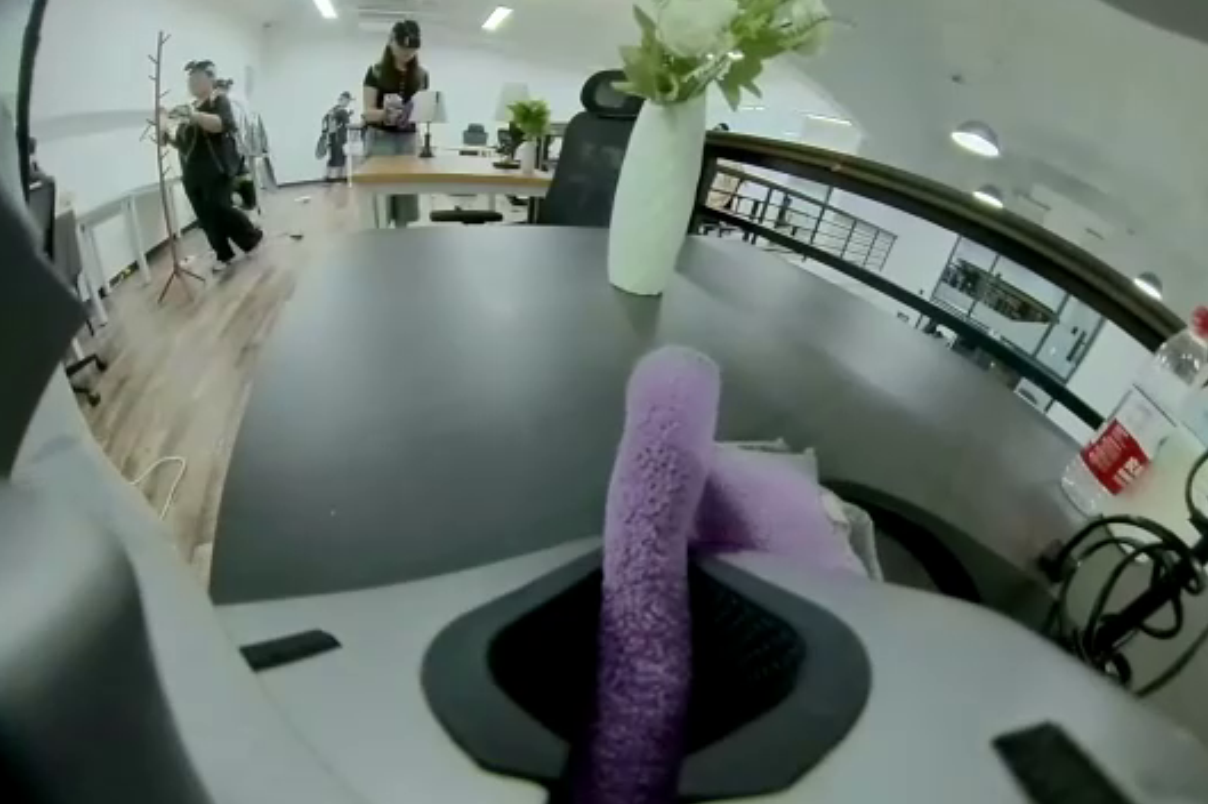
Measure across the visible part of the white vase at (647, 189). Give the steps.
Physical size ≈ 7.2 cm
Opposite edges: (616, 183), (695, 199)
Apparent size = √((695 − 616)² + (199 − 183)²) = 81 px
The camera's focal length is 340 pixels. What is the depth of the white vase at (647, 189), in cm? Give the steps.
Depth = focal length × physical size ÷ apparent size = 340 × 7.2 ÷ 81 = 30.2 cm
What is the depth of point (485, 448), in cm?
14.7
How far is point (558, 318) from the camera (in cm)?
26.2
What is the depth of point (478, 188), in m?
1.02
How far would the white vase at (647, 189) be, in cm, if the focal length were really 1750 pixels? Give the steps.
Depth = focal length × physical size ÷ apparent size = 1750 × 7.2 ÷ 81 = 155.6 cm
